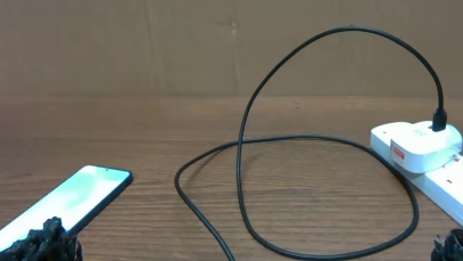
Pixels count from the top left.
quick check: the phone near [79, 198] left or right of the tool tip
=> For the phone near [79, 198], it's left.
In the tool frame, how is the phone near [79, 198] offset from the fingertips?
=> Shift 20.5 cm to the left, 18.4 cm down and 25.4 cm forward.
